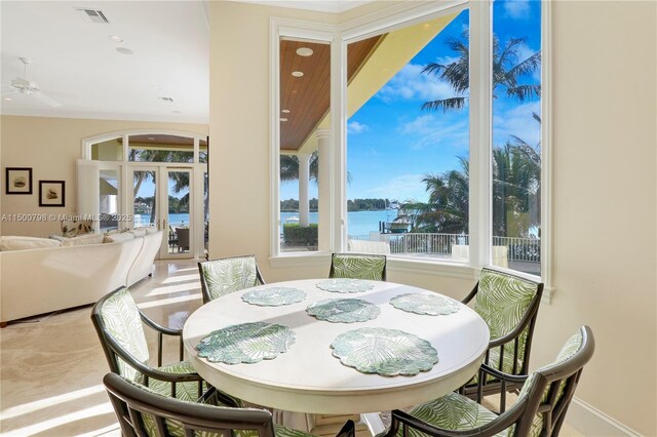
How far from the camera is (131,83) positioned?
557 cm

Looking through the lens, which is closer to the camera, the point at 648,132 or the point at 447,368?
the point at 447,368

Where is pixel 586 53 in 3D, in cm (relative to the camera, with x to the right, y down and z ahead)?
(143, -92, 182)

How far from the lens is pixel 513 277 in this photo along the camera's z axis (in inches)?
70.1

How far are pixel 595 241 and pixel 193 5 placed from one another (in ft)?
12.9

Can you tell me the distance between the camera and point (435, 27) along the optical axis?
2912 mm

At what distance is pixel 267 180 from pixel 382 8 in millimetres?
1886

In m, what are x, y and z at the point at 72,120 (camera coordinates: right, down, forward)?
(-5.70, -2.18, 7.30)

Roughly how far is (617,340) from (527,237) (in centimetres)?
80

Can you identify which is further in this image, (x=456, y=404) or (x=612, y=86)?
(x=612, y=86)

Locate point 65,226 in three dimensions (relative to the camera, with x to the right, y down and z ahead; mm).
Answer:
(-5695, 167, 7102)

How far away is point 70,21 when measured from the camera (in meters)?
3.67

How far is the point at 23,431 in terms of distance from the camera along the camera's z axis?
6.19 feet

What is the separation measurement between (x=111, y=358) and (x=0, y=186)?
27.9 feet

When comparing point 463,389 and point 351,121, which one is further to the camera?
point 351,121

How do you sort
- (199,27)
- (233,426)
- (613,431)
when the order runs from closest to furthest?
1. (233,426)
2. (613,431)
3. (199,27)

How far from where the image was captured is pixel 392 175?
3189 millimetres

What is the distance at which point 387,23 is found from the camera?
3.02m

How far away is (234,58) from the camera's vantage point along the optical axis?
118 inches

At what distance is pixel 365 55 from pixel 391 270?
211 centimetres

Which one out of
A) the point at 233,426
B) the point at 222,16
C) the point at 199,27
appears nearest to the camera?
the point at 233,426

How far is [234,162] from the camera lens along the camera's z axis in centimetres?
300

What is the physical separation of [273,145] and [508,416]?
271 cm
